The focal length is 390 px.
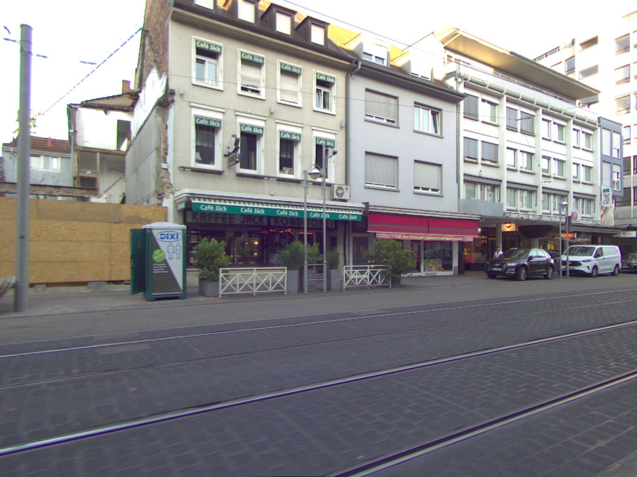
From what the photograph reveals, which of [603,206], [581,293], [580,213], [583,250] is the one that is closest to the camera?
[581,293]

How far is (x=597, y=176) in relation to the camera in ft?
114

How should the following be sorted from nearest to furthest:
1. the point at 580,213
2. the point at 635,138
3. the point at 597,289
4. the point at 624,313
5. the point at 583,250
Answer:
1. the point at 624,313
2. the point at 597,289
3. the point at 583,250
4. the point at 580,213
5. the point at 635,138

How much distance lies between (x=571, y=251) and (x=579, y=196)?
12965 millimetres

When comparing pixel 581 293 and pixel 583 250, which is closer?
pixel 581 293

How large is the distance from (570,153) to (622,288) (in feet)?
78.0

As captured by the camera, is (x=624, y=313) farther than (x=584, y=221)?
No

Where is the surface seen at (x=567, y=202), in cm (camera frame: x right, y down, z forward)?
(1890, -252, 2974)

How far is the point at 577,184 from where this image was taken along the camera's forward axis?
33.7 metres

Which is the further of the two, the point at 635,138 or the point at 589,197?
the point at 635,138

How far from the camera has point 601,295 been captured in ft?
38.4

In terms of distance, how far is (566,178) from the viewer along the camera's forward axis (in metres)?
32.1

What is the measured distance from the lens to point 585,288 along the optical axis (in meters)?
13.8

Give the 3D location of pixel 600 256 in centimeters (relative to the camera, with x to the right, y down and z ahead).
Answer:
(1842, 110, 2570)

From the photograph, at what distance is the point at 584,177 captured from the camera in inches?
1363

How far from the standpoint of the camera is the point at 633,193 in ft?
155

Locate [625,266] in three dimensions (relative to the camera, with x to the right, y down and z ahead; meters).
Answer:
(22.76, 1.93, 29.23)

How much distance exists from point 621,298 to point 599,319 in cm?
439

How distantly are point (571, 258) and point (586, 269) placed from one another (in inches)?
42.1

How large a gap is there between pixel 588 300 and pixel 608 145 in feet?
109

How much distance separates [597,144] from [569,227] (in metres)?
9.16

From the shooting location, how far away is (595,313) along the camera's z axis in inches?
335

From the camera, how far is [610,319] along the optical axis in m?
8.00
